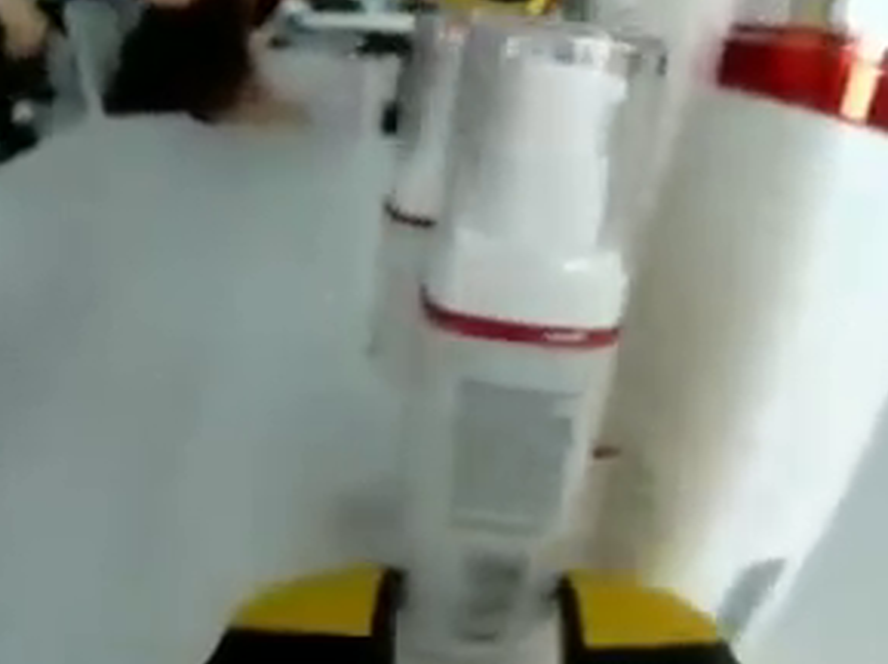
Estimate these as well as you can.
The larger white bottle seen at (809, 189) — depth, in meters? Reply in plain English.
In camera coordinates, the larger white bottle seen at (809, 189) has a depth of 0.082 m.
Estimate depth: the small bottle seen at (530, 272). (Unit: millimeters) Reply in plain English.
The small bottle seen at (530, 272) lies at roughly 77 mm from the camera.
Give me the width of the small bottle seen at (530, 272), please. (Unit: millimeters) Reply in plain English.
The width across the small bottle seen at (530, 272) works out to 24 mm.
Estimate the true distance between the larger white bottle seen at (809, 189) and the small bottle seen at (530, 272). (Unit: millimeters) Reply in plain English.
The vector from the larger white bottle seen at (809, 189) to the small bottle seen at (530, 272) has a length of 42 mm.
